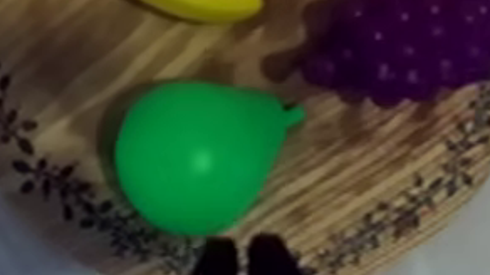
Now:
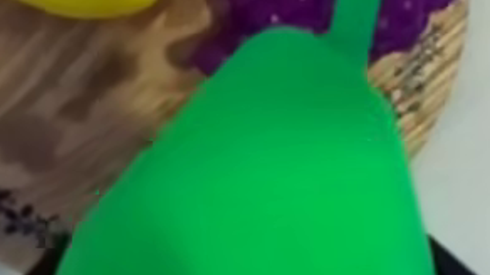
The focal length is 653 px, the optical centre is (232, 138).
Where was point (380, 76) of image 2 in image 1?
[455, 107]
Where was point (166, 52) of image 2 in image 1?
[262, 64]
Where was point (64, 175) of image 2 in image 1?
hidden
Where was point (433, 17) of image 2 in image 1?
out of view
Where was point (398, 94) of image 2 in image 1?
[470, 126]
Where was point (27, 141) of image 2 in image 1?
[116, 136]
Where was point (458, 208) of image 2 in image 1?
out of view
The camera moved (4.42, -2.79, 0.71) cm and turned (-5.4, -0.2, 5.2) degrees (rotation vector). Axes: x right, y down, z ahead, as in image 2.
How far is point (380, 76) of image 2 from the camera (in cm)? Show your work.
Same point in image 1: (455, 107)
Lens distortion: too large to triangulate
Depth ≈ 34.4 cm
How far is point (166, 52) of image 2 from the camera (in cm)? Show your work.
Same point in image 1: (262, 64)
Lens distortion: small
With the camera's turn undone = (262, 64) rotated by (5.4, 0.2, -5.2) degrees = (255, -2)
Disparity in x = 255 − 166 = 89 px
Pixels from centre = 255 − 232 = 23 px
Depth = (focal length × move right − pixels from centre × move ahead) ÷ disparity = (653 × 4.42 − 23 × 0.71) ÷ 89 = (2886.26 − 16.33) ÷ 89 = 2869.93 ÷ 89 = 32.2 cm
